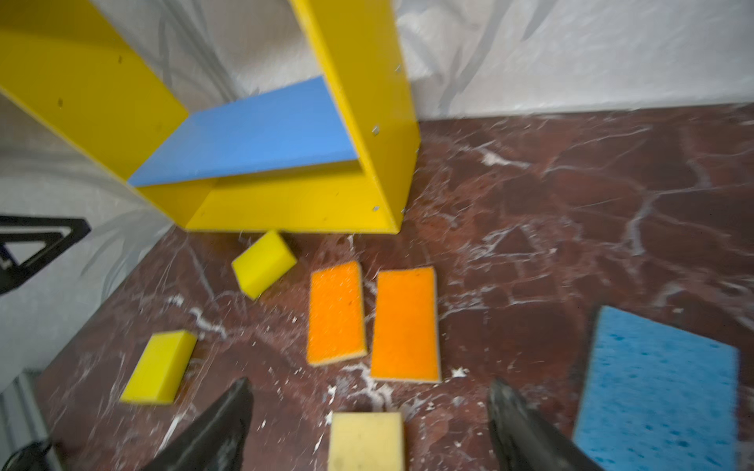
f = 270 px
Hit the blue board at pixel (656, 419) sideways toward the nearest side edge of the frame. Which way is that, left or right?

right

With the least rotation, the arm should get the blue board at pixel (656, 419) off the edge of the image. Should the camera yaw right or left?

left

